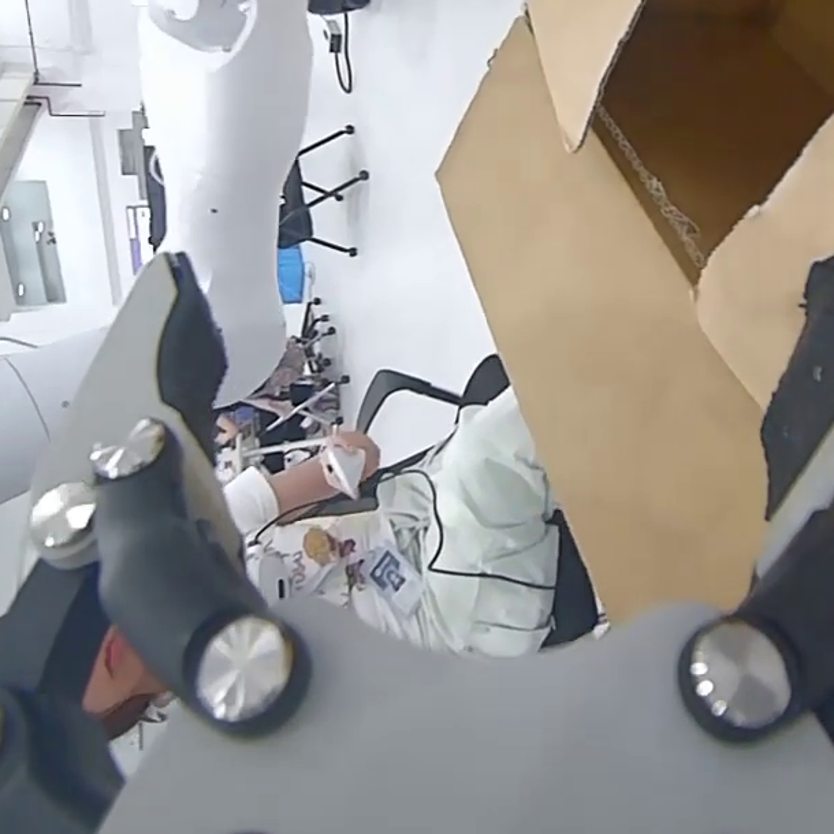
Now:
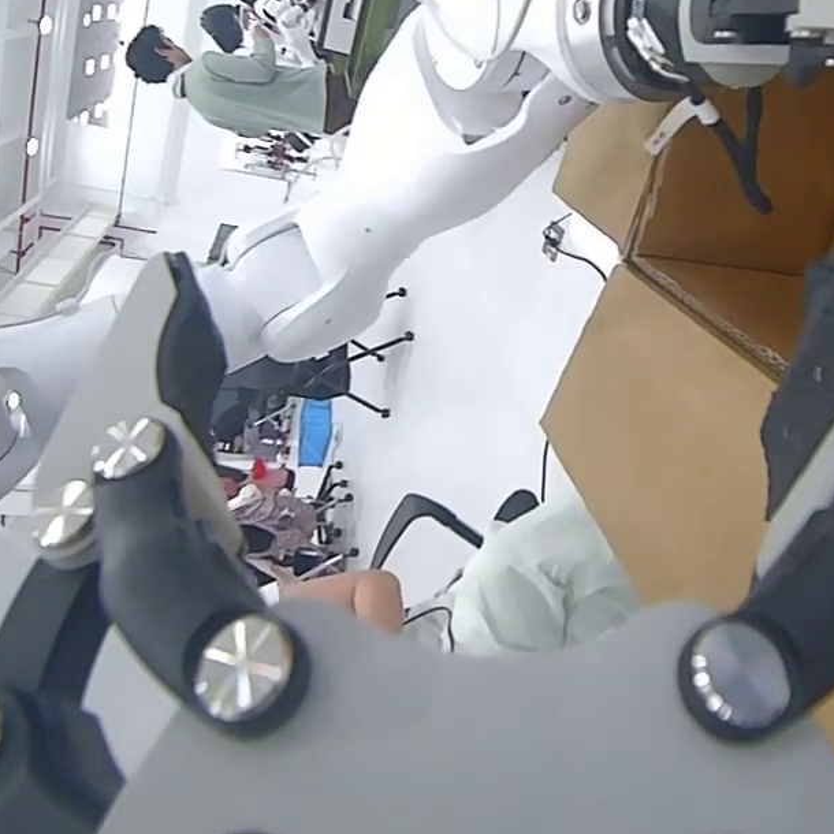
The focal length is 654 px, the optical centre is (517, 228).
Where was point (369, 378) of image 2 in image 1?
[332, 219]
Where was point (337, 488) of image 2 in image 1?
[319, 323]
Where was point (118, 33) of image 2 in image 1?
out of view
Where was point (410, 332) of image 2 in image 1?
[365, 171]
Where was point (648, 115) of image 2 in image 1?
hidden
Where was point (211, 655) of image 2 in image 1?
on the gripper
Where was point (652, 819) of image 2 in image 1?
on the gripper
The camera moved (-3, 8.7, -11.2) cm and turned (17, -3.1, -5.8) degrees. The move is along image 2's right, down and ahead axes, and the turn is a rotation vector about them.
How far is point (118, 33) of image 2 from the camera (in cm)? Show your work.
Same point in image 1: out of view, so can't triangulate
Depth by eye: about 571.0 cm
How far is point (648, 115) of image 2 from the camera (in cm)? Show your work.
Same point in image 1: hidden, so can't triangulate
Depth by eye: about 40.5 cm
